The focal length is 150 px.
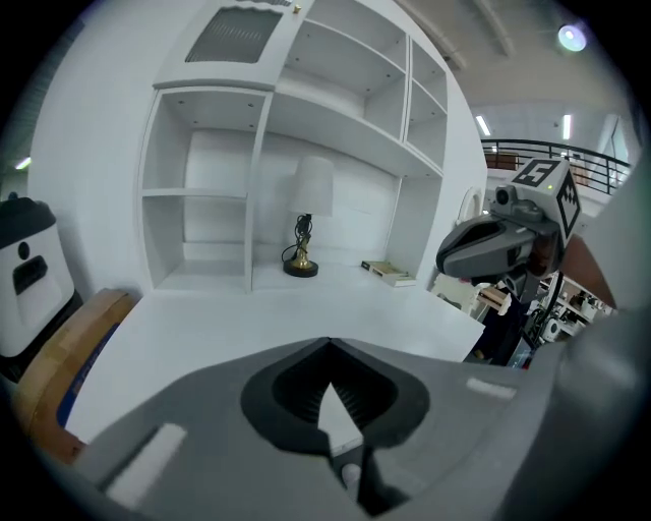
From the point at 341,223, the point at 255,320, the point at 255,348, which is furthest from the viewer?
the point at 341,223

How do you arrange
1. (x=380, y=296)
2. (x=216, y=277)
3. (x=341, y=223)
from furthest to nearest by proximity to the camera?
(x=341, y=223) → (x=380, y=296) → (x=216, y=277)

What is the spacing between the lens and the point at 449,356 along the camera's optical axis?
0.267 m

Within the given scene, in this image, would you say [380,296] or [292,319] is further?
[380,296]

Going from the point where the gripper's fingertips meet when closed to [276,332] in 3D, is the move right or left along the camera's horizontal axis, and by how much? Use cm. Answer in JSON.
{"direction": "left", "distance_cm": 11.2}

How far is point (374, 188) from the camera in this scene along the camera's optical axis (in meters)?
0.695

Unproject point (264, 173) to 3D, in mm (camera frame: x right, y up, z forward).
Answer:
(-230, 326, 489)

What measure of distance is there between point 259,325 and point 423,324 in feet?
1.410

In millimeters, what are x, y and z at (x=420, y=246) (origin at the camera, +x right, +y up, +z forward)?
(431, 76, 654)

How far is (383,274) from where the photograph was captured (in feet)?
2.163

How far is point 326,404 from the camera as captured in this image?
0.168m

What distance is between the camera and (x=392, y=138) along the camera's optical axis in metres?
0.376

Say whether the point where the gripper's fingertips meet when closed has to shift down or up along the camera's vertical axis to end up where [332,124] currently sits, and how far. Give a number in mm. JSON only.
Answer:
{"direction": "up", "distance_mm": 458}

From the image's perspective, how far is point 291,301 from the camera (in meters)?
0.389

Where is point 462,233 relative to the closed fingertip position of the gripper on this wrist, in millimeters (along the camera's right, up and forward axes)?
(144, 87, 30)

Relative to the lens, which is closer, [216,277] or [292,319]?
[292,319]

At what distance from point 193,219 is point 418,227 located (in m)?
0.937

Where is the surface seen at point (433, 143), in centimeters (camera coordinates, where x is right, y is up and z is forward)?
(48.5, 54.8, 51.8)

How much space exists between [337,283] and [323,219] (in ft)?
0.947

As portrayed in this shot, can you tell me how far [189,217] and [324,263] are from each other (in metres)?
0.580

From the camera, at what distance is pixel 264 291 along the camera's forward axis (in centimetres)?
40.4

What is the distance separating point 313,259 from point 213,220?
0.435 m

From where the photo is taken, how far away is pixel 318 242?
2.223 ft

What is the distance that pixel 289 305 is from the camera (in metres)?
0.371

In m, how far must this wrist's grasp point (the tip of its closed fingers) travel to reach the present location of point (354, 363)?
0.038

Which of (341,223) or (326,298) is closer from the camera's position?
(326,298)

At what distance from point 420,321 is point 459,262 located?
1.180 ft
